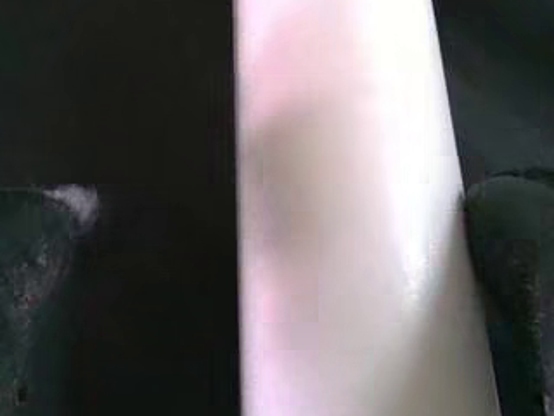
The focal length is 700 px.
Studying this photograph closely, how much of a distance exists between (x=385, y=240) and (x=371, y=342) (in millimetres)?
14

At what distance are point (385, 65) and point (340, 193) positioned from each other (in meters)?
0.022

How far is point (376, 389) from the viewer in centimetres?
8.6

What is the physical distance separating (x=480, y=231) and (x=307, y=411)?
0.032 metres

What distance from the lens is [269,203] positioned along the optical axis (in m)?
0.098

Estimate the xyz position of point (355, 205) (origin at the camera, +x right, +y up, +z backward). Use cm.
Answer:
(1.0, 0.0, -9.5)

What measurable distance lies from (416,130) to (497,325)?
1.13 inches

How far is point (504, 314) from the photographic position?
86 millimetres

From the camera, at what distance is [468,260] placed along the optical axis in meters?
0.098

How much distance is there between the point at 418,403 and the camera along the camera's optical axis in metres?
0.087

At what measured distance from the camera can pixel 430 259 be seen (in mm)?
95

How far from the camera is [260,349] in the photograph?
0.089m

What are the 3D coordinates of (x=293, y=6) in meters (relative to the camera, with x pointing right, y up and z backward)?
(0.002, 0.031, -0.107)

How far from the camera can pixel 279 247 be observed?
95 mm

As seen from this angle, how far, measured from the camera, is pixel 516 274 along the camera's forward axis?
84 millimetres

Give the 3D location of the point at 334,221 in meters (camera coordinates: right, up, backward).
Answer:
(0.007, -0.002, -0.094)
